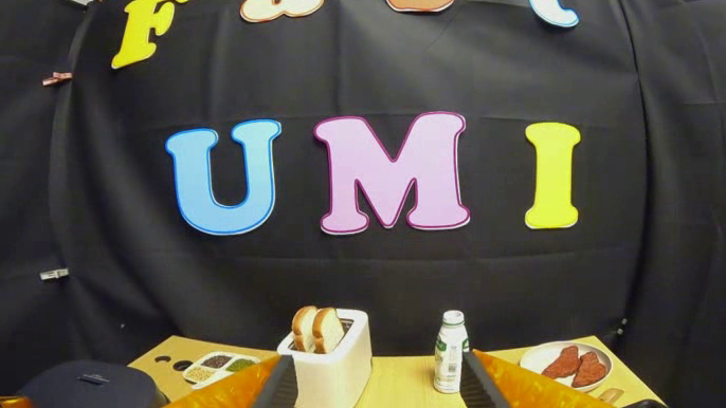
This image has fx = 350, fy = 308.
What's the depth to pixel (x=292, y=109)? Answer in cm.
79.4 cm.
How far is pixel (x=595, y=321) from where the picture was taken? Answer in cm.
79.1 cm.
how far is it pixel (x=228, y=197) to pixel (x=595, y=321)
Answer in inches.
43.7 in.
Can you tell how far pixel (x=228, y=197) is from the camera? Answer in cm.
80.3 cm.
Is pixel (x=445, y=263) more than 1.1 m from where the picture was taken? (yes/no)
No.
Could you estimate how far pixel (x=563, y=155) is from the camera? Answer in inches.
30.8 in.
